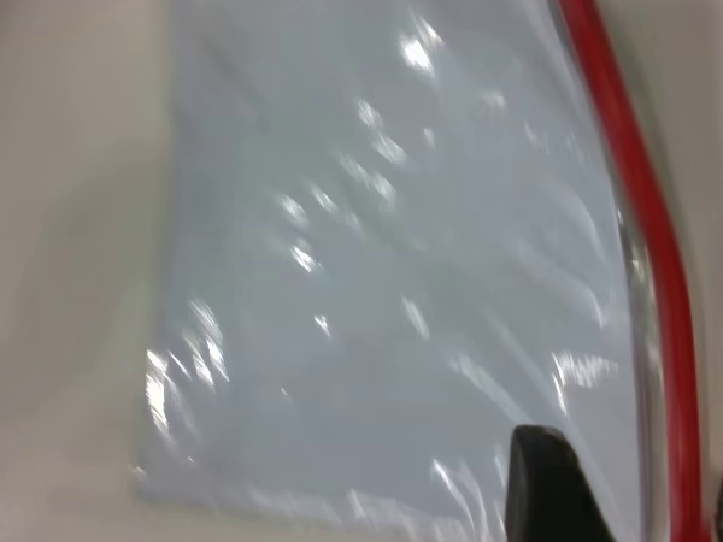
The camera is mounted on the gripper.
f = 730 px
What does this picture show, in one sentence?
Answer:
It shows a blurry close-up of a clear, glossy plastic bag with a red edge on a light surface, with a dark gripper tip near the bottom.
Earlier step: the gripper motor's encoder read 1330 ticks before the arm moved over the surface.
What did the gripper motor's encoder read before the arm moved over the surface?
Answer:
1330 ticks
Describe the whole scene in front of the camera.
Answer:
A shiny, see-through plastic bag lies on a pale, plain surface, with a red strip running along its right side. Bright reflections dot the wrinkled plastic, and the image is rather blurry. A dark gripper finger pokes in at the bottom edge.
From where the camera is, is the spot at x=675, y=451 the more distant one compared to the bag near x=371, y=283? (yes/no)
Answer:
no
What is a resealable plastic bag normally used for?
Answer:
It is used to store small items or food and keep them sealed.
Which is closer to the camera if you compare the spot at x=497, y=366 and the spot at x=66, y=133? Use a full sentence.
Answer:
From the camera's viewpoint, the closer of the spot at x=497, y=366 and the spot at x=66, y=133 is the spot at x=497, y=366.
